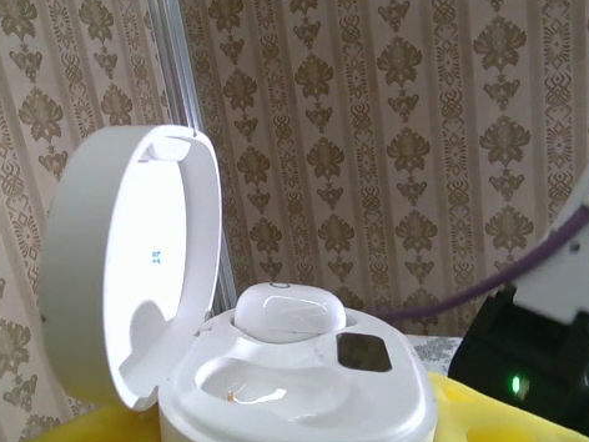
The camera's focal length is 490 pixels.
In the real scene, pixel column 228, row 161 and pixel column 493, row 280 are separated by 69.3 cm, point to point.
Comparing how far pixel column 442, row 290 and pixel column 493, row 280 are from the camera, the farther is pixel column 442, row 290.
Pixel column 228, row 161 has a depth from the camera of 91.1 cm.
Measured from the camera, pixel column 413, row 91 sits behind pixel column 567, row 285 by 50.7 cm.
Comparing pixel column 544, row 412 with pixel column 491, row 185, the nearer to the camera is pixel column 544, row 412.
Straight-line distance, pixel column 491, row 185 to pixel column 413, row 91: 18.4 cm.
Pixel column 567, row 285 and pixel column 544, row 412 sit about 6.2 cm from each other.
